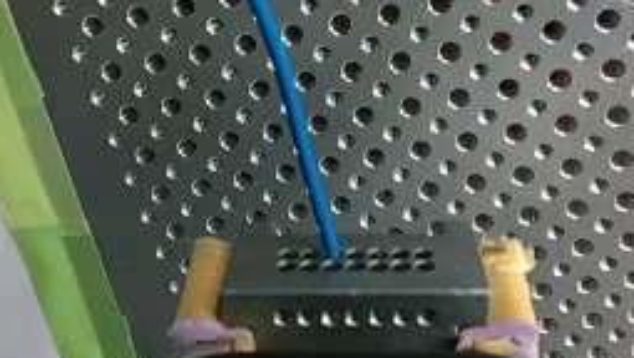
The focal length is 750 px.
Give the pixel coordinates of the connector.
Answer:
(354, 297)

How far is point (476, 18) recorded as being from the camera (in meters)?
0.29

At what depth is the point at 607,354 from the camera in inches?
13.83

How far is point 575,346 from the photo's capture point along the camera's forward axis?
0.35 metres

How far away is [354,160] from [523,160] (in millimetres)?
71

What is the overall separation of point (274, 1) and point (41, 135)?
125mm

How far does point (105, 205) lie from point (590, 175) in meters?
0.22

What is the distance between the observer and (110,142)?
0.33 meters

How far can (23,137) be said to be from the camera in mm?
339

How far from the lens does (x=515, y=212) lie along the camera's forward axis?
0.32m

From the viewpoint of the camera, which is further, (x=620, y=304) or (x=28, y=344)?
(x=28, y=344)

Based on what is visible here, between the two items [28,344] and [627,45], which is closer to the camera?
[627,45]

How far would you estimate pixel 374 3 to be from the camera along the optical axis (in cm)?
28.8

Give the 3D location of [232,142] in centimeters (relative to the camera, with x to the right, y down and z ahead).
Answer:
(-3.7, -1.6, 32.9)

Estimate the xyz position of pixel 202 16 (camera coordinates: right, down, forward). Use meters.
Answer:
(-0.046, -0.065, 0.300)

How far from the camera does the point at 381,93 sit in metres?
0.31

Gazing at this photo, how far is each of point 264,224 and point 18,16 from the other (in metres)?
0.14

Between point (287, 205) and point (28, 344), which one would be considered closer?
point (287, 205)
